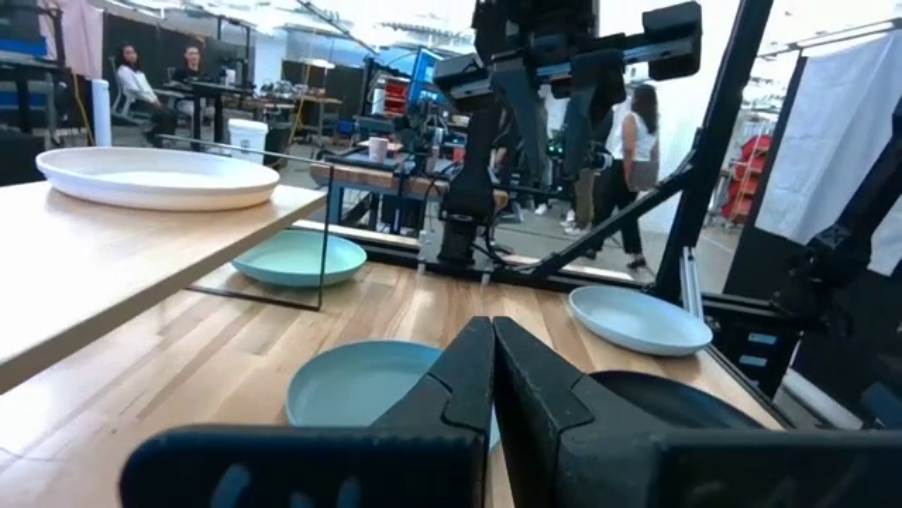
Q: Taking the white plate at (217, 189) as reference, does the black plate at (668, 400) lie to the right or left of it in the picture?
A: right
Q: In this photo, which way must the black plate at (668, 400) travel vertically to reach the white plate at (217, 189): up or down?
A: up
